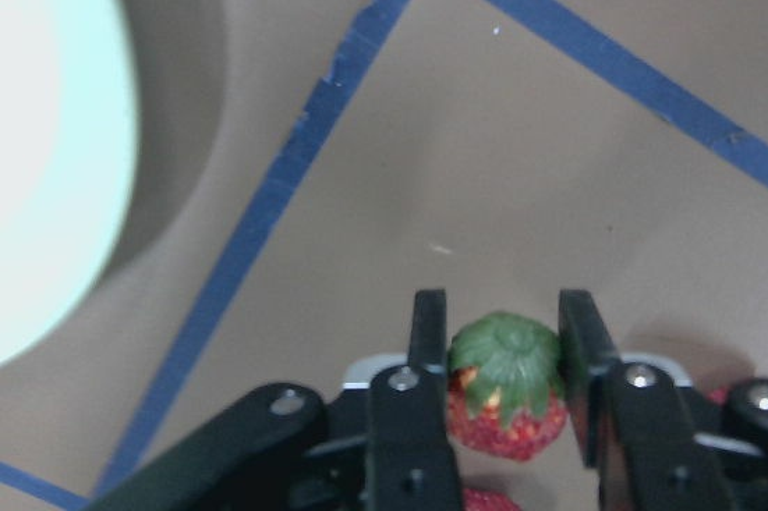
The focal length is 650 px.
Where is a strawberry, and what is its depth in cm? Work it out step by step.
Location: (506, 412)
Edges: (507, 313), (507, 457)
Apparent size = 457 - 313 = 144 px
True size ≈ 3.0 cm
Distance = focal length * true size / apparent size = 650 * 3.0 / 144 = 13.5 cm
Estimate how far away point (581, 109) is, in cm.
18.0
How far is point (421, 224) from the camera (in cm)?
19.4
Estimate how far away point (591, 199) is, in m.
0.190
